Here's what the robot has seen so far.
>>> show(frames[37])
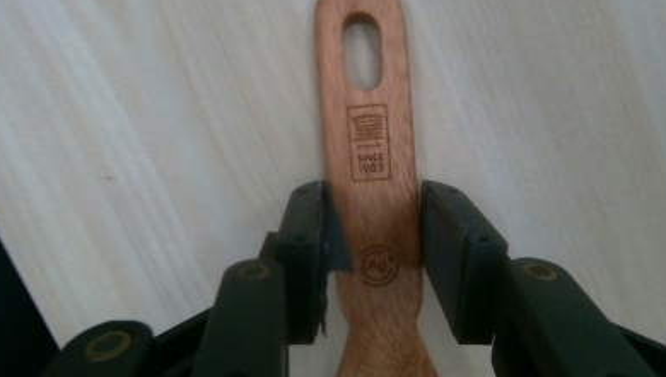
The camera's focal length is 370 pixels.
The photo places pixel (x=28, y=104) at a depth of 11.2 cm.
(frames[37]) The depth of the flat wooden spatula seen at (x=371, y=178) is 10.4 cm.
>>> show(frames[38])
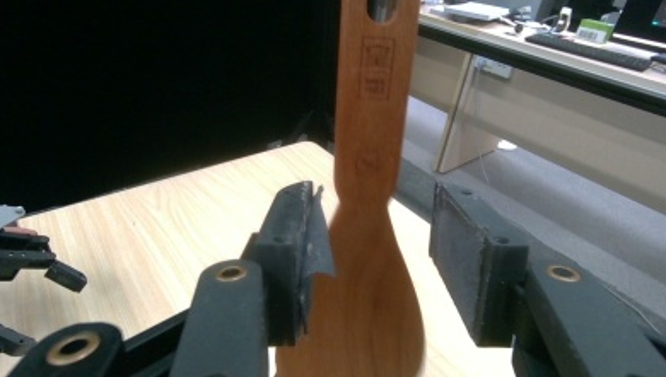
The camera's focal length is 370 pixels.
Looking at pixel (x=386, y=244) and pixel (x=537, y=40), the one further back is pixel (x=537, y=40).
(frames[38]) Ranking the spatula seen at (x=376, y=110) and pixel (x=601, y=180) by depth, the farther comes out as pixel (x=601, y=180).
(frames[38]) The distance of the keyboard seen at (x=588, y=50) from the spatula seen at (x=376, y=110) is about 146.9 cm.
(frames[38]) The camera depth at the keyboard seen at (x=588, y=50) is 122.7 cm.
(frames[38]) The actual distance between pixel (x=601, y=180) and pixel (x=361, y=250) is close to 148.9 cm.
